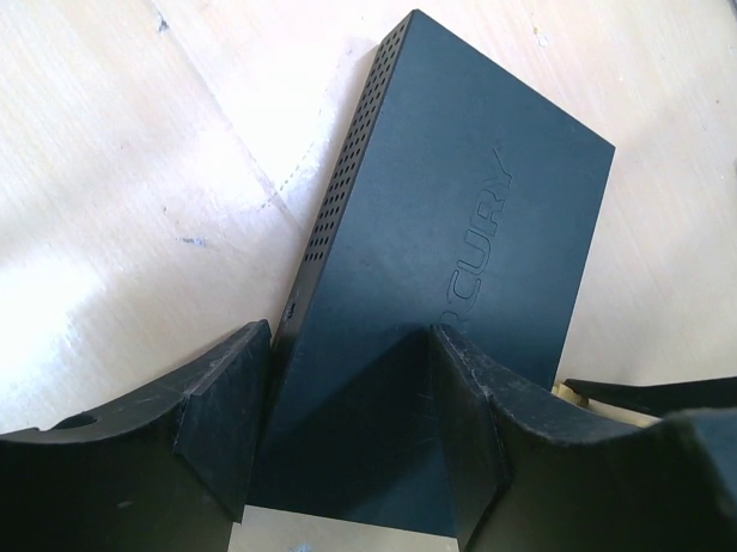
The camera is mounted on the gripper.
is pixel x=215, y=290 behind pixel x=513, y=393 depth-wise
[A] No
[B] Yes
[B] Yes
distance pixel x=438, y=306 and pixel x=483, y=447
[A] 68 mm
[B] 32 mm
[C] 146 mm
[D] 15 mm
[A] 68 mm
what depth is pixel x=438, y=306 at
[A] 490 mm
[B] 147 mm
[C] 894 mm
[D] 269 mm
[B] 147 mm
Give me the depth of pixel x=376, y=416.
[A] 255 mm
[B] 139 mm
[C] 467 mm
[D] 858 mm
[B] 139 mm
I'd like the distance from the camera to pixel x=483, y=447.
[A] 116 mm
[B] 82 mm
[B] 82 mm
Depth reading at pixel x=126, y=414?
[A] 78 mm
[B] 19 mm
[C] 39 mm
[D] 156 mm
[A] 78 mm
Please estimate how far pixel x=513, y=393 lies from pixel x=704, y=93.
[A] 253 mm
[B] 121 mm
[A] 253 mm
